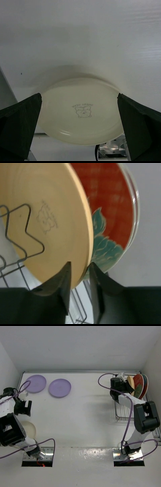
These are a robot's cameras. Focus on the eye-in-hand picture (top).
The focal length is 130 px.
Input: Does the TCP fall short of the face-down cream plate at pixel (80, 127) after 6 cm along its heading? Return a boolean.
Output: false
